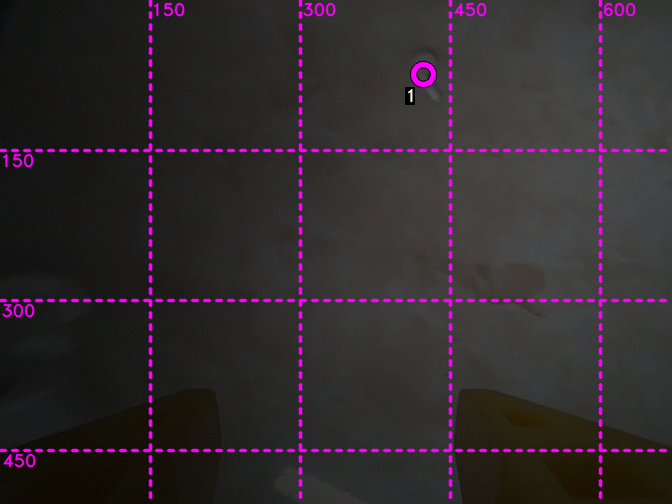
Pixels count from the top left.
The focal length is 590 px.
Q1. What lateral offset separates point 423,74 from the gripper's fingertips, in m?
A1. 0.057 meters to the right

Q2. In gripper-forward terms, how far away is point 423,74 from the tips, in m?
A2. 0.295 meters

